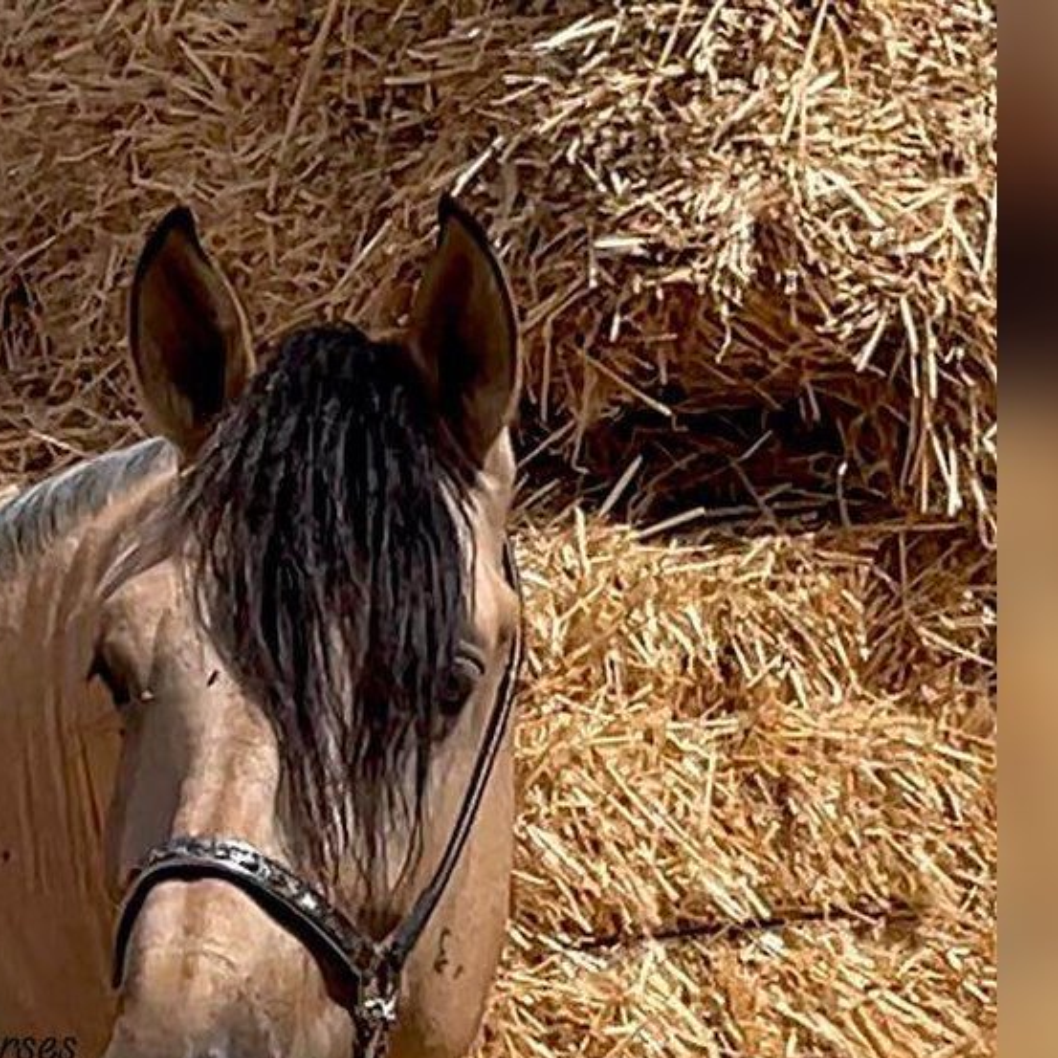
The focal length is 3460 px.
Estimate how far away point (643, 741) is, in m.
2.669
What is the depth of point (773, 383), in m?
2.814
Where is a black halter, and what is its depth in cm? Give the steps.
Pixel: (322, 917)
Opposite edges: (115, 980), (519, 678)
Span in the image = √((519 - 115)² + (980 - 678)²) = 504 px
True span ≈ 27.0 cm
Depth = focal length × true span / span in the image = 3460 × 27.0 / 504 = 185.4 cm
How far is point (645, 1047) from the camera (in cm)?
262.1
